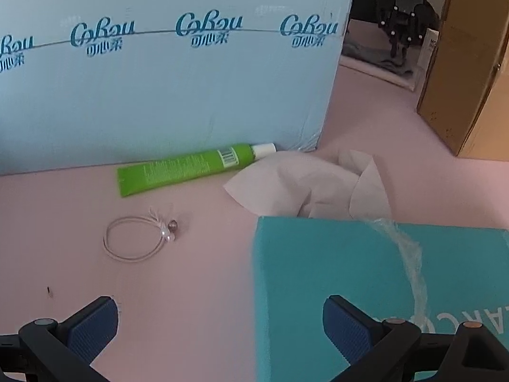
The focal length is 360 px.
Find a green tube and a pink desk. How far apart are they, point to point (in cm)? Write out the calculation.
Green tube: pixel (190, 168), depth ≈ 33.1 cm
Pink desk: pixel (173, 280), depth ≈ 25.9 cm
Gap across the image ≈ 9.3 cm
Depth gap = 33.1 - 25.9 = 7.2 cm
Total distance = √(gap across the image² + depth gap²) = √(9.3² + 7.2²) = 11.8 cm
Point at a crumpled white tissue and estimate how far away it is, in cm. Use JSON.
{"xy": [309, 185], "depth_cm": 31.5}
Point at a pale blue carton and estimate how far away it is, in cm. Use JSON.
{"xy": [126, 42], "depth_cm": 25.5}
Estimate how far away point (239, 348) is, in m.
0.225
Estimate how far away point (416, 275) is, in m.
0.188
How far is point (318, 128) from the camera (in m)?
0.348
